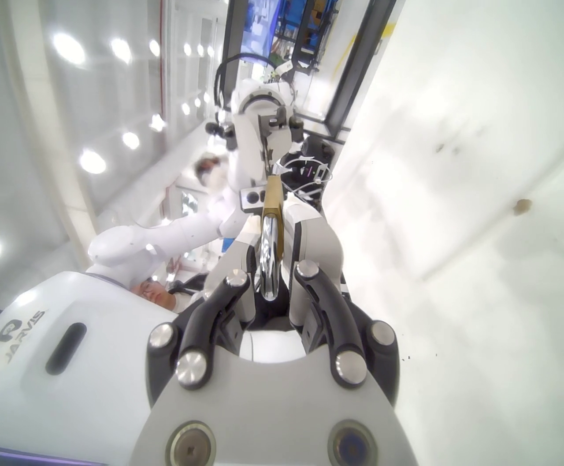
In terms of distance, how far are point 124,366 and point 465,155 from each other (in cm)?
49.0

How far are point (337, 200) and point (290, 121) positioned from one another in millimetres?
317

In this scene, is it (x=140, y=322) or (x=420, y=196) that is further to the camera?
(x=140, y=322)

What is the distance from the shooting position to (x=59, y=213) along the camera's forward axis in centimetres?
343.3

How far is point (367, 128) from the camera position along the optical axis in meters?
0.43

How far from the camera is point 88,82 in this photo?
3.06 m

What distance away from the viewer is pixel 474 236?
0.18 metres

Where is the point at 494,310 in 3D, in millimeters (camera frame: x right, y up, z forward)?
(167, -67, 154)

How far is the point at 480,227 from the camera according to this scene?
0.18 m

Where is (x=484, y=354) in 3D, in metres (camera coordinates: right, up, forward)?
(0.160, -0.102, 0.153)

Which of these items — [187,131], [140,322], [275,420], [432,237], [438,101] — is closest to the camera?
[275,420]

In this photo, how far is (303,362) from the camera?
0.06m

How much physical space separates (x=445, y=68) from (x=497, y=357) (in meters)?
0.31

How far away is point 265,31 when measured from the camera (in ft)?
10.39

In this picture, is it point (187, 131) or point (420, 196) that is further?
point (187, 131)

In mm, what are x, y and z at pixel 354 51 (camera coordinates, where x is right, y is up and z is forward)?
(430, 991, 1172)

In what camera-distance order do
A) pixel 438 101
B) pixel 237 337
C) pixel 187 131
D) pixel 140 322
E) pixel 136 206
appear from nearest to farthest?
pixel 237 337, pixel 438 101, pixel 140 322, pixel 136 206, pixel 187 131

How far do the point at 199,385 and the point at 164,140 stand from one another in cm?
615.3

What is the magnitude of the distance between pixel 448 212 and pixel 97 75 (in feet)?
16.10

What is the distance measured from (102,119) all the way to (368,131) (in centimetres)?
479.2

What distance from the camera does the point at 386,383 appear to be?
6.0 centimetres

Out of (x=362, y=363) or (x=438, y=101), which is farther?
(x=438, y=101)

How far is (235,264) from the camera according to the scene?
3.77 inches
